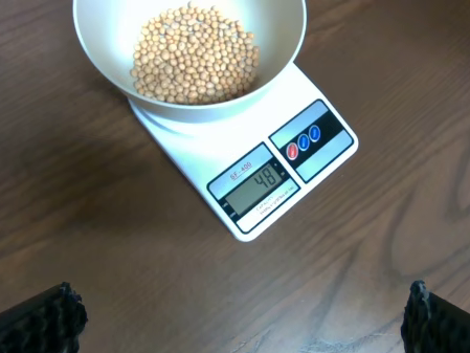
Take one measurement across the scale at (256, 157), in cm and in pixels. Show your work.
Real span ≈ 15.0 cm
Edges: (186, 176), (306, 77)
Span in pixels = sqrt((306 - 186)^2 + (176 - 77)^2) = 156 px
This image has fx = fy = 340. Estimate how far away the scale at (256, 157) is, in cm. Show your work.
Distance = focal length * real span / span in pixels = 340 * 15.0 / 156 = 32.7 cm
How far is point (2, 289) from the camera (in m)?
0.270
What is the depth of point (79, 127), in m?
0.313
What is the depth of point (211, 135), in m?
0.301
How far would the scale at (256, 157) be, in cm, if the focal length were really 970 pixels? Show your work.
Distance = focal length * real span / span in pixels = 970 * 15.0 / 156 = 93.3 cm
